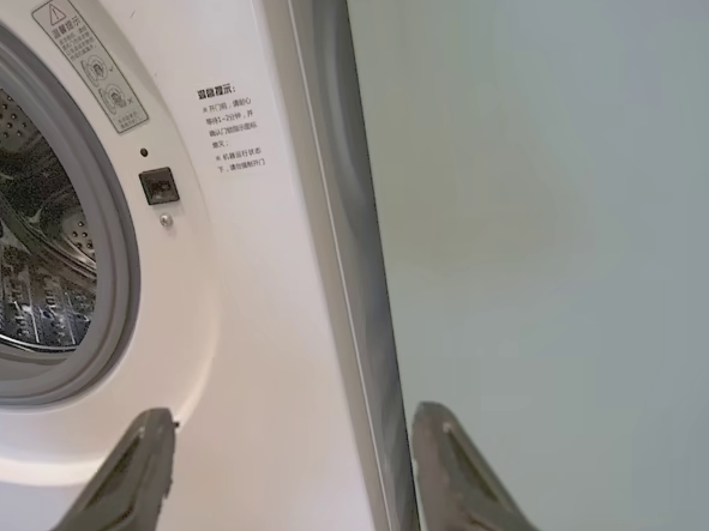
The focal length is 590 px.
Depth-wise, of the surface at (443,448) and the surface at (655,516), the nearer is the surface at (443,448).
From the viewpoint of this photo, the surface at (414,194) is 34.7 cm away.
Measured in 3D, the distance from the surface at (625,397) to the surface at (115,347) is 36.5 cm.
From where the picture was taken, the surface at (703,297) is about 35.9 cm away.
The camera is separated from the surface at (625,397) by 39.4 cm.
The camera sees the surface at (134,294) at a depth of 41.8 cm.
The image puts the surface at (115,347) at a depth of 44.1 cm.
